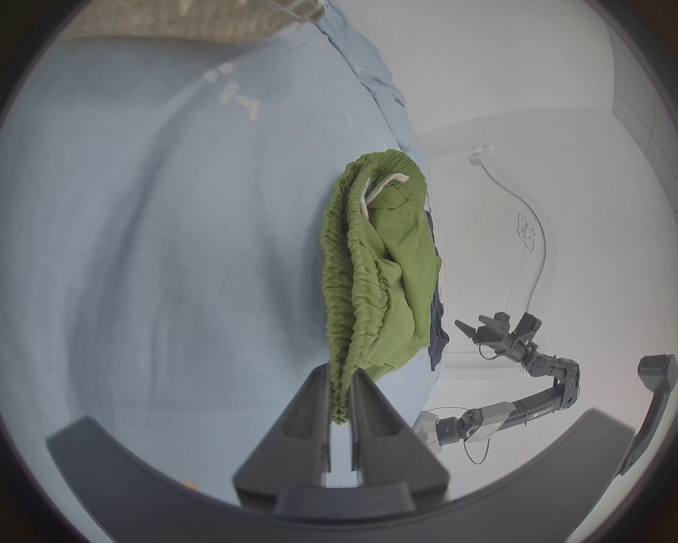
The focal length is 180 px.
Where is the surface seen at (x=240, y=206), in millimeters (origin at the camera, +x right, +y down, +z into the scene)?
(-58, -39, 97)

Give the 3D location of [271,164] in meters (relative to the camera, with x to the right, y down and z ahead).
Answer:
(-0.049, -0.078, 0.118)

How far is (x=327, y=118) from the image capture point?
0.19 m

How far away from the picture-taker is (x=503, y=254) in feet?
2.51

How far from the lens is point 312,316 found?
0.14 m

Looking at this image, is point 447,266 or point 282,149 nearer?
point 282,149

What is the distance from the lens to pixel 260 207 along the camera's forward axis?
0.359 ft

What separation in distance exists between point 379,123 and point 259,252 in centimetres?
53.7

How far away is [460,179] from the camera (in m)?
1.01

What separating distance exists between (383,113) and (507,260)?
905mm

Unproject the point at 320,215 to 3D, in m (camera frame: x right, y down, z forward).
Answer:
(-0.016, -0.051, 0.161)

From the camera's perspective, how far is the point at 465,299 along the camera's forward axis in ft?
2.76

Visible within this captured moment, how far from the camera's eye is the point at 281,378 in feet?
0.35

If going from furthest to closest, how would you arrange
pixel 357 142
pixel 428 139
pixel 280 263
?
pixel 428 139, pixel 357 142, pixel 280 263

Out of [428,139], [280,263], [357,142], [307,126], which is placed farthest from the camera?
[428,139]

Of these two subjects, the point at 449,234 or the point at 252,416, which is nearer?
the point at 252,416

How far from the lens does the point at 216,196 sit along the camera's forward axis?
0.09 metres

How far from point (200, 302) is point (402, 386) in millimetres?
354

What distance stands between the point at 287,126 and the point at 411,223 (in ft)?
0.50

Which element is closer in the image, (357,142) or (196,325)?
(196,325)

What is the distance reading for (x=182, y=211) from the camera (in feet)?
0.23

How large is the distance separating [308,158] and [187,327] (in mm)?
161
